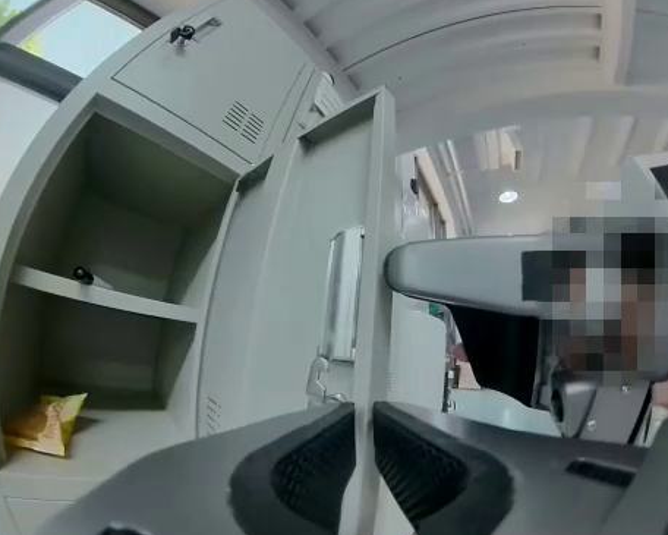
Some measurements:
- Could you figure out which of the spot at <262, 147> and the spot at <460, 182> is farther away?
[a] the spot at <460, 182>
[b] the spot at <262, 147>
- a
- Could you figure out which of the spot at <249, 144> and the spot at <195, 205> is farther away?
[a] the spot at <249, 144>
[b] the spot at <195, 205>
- b
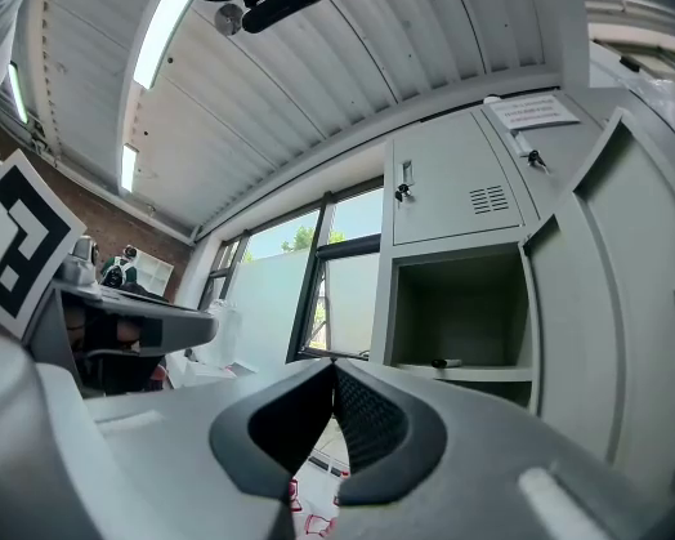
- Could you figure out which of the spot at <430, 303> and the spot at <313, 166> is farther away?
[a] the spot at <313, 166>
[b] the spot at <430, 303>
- a
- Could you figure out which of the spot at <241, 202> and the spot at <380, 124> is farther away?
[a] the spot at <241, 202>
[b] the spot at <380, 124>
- a
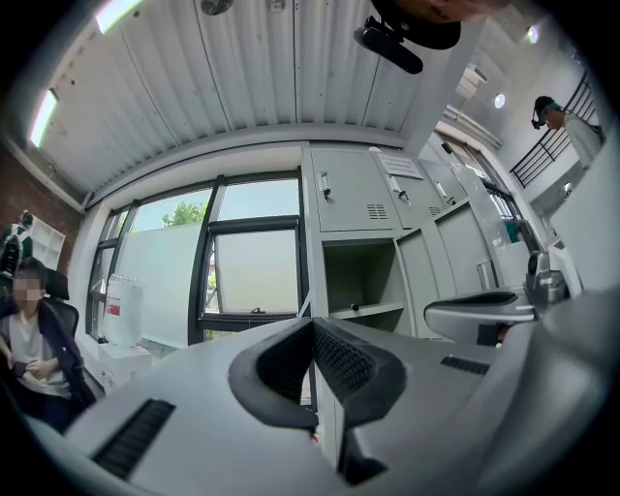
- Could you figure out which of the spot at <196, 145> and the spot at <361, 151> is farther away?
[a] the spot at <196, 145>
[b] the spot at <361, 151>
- a
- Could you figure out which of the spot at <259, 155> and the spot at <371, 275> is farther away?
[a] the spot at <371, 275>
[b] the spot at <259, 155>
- b
